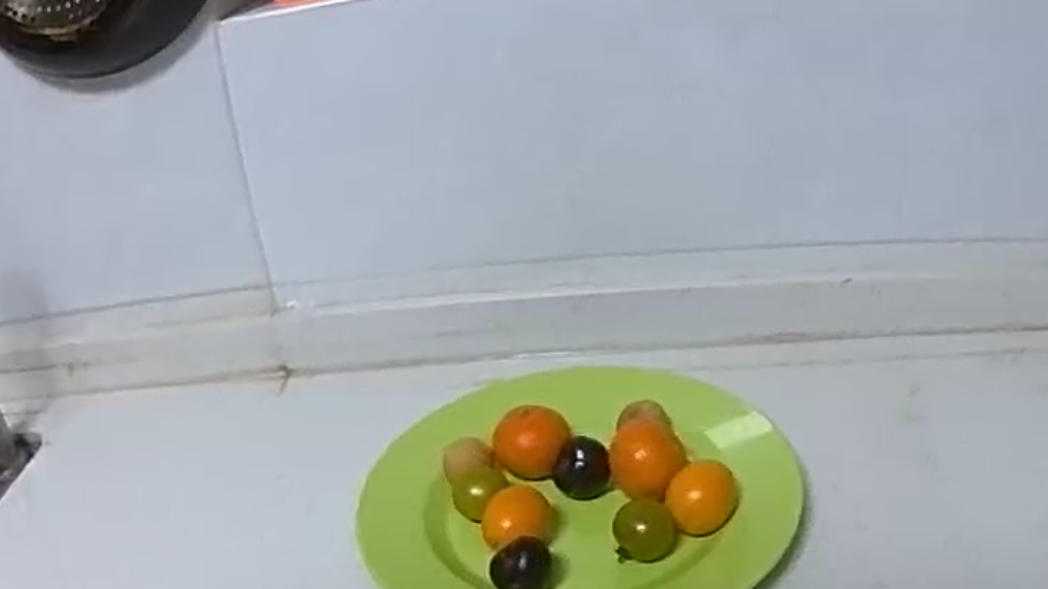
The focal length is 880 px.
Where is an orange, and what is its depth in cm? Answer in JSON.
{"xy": [703, 497], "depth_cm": 40.1}
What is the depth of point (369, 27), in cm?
47.9
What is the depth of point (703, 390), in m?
0.494
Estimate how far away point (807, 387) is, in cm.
52.9
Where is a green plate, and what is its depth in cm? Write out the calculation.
Location: (423, 549)
Endpoints: (359, 511), (802, 511)
Size in the image = 802 − 359 = 443 px
Physical size ≈ 21.5 cm
Distance = focal length × physical size ÷ size in the image = 880 × 21.5 ÷ 443 = 42.7 cm
